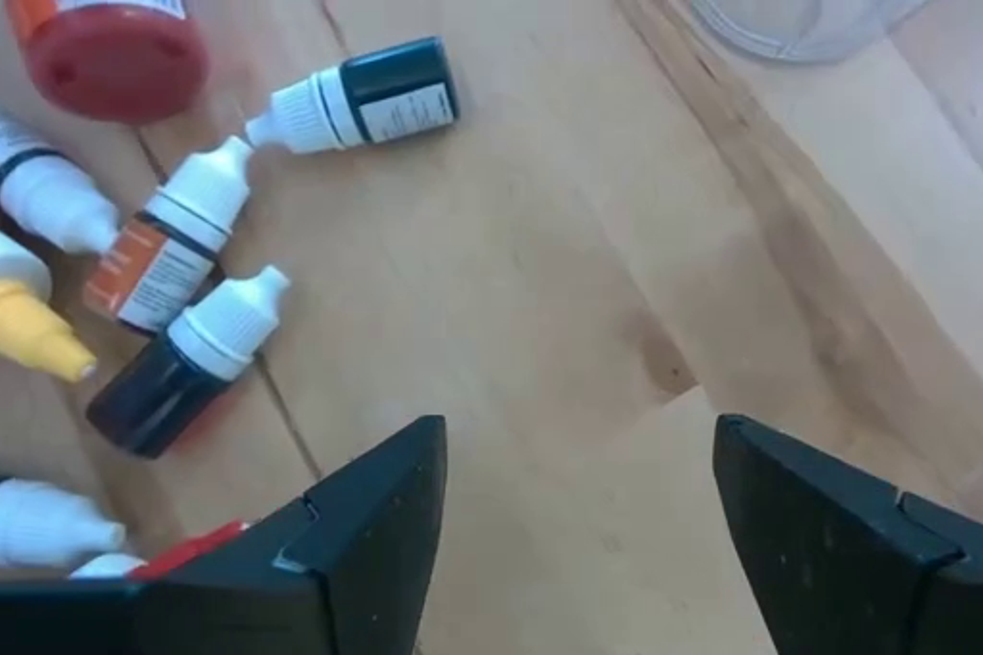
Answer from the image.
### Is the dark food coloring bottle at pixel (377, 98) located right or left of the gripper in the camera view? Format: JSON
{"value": "left"}

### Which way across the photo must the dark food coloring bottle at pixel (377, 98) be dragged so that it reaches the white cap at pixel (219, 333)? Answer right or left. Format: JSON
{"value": "left"}

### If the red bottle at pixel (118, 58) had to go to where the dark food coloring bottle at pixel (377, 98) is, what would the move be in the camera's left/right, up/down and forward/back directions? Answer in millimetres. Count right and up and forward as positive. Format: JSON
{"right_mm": 54, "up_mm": -7, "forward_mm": 5}

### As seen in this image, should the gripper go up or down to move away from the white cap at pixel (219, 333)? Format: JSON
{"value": "down"}

